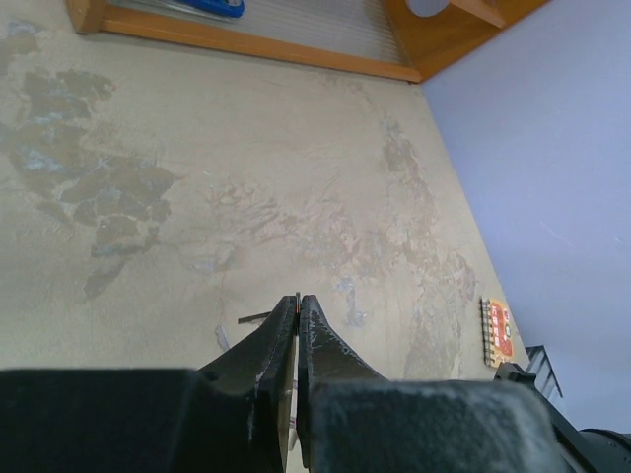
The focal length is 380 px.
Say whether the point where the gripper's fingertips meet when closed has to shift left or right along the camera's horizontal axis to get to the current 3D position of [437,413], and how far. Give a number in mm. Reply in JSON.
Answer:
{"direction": "right", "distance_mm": 18}

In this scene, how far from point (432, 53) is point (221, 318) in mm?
510

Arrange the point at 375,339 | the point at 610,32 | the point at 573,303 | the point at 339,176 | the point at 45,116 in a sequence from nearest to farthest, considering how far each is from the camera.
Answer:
the point at 45,116, the point at 375,339, the point at 339,176, the point at 610,32, the point at 573,303

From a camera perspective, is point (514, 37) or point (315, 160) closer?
point (315, 160)

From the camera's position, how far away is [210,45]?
358mm

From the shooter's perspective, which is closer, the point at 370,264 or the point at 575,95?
the point at 370,264

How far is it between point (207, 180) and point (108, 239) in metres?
0.098

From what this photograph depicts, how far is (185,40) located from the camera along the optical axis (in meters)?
0.339

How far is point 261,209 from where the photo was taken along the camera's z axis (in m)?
0.369

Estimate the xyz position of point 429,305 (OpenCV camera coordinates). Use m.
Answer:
(0.144, 0.088, 0.508)

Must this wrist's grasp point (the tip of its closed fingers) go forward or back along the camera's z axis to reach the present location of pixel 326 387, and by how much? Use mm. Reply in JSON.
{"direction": "back", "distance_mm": 109}

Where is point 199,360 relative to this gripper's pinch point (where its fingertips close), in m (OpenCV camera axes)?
(-0.085, 0.068, 0.146)

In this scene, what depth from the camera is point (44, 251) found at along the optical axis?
24.6 cm

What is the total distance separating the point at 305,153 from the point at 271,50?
112 mm

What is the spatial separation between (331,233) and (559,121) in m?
0.401

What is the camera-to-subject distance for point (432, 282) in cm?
52.6

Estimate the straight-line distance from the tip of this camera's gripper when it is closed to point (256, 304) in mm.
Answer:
200

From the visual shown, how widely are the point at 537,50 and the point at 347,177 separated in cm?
35.5

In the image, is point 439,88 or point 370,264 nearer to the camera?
point 370,264

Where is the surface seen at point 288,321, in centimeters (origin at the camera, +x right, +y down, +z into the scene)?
(-1.0, 2.5, 11.5)

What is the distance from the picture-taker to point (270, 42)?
0.404m

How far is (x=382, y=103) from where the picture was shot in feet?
1.823

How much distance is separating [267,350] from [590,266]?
658 millimetres

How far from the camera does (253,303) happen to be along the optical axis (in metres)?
0.337

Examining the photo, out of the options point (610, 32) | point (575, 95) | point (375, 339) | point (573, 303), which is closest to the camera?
point (375, 339)

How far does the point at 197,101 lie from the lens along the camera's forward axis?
0.351m

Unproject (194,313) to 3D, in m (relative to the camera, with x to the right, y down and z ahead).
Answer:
(-0.099, 0.058, 0.301)
